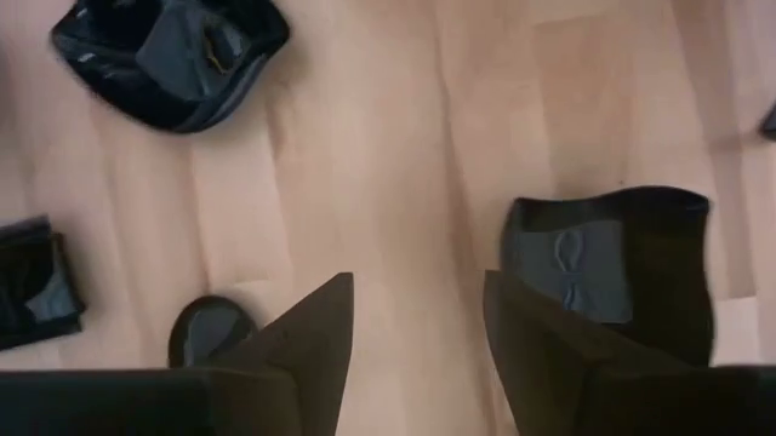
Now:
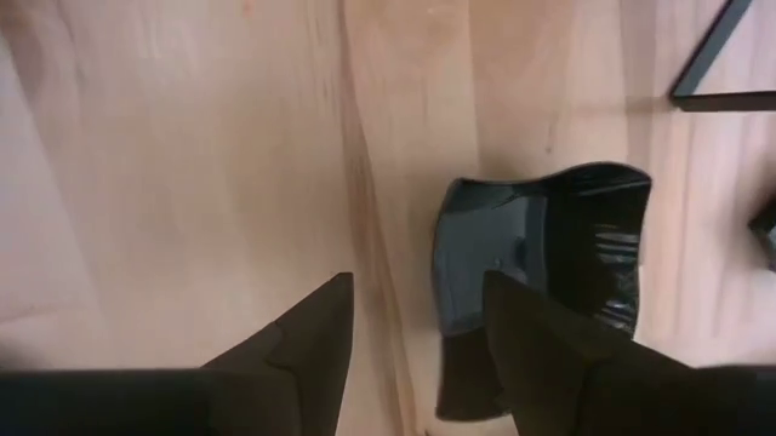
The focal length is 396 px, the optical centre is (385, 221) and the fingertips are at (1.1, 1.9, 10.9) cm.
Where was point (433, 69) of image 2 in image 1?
[512, 125]
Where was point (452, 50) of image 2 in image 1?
[528, 112]
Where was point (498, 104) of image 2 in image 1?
[571, 148]
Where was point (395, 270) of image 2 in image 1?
[483, 272]
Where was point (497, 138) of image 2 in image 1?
[571, 173]
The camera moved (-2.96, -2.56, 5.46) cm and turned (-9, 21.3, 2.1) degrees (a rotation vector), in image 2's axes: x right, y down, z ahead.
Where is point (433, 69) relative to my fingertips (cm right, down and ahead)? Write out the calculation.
Match in image 1: (512, 125)
Lens distortion: small
With the camera's turn undone = (512, 125) rotated by (9, -21.3, -2.1) degrees = (358, 60)
Shift in x = 358 − 433 = -75 px
Pixels from centre = 358 − 385 = -27 px
Depth = (focal length × move right − pixels from centre × move ahead) ÷ shift = (396 × (-2.96) − (-27) × 5.46) ÷ (-75) = (-1172.16 − (-147.42)) ÷ (-75) = -1024.74 ÷ (-75) = 13.7 cm
Right of the camera = (x − centre x) × depth ÷ focal length = (433 − 385) × 13.7 ÷ 396 = 1.7 cm
Down from the camera = (y − centre y) × depth ÷ focal length = (69 − 221) × 13.7 ÷ 396 = -5.3 cm
From the fingertips = (right, down, depth) − fingertips = (1.7, -5.3, 13.7) − (1.1, 1.9, 10.9) = (0.6, -7.2, 2.8) cm
Would closing now pinch that exact spot? no
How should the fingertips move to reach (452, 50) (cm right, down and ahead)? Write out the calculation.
Match in image 1: (528, 112)
Lens distortion: small
With the camera's turn undone = (528, 112) rotated by (9, -21.3, -2.1) degrees = (373, 47)
Shift in x = 373 − 452 = -79 px
Pixels from centre = 373 − 385 = -12 px
Depth = (focal length × move right − pixels from centre × move ahead) ÷ shift = (396 × (-2.96) − (-12) × 5.46) ÷ (-79) = (-1172.16 − (-65.52)) ÷ (-79) = -1106.64 ÷ (-79) = 14.0 cm
Right of the camera = (x − centre x) × depth ÷ focal length = (452 − 385) × 14.0 ÷ 396 = 2.4 cm
Down from the camera = (y − centre y) × depth ÷ focal length = (50 − 221) × 14.0 ÷ 396 = -6.0 cm
From the fingertips = (right, down, depth) − fingertips = (2.4, -6.0, 14.0) − (1.1, 1.9, 10.9) = (1.3, -7.9, 3.1) cm
Would closing now pinch that exact spot? no
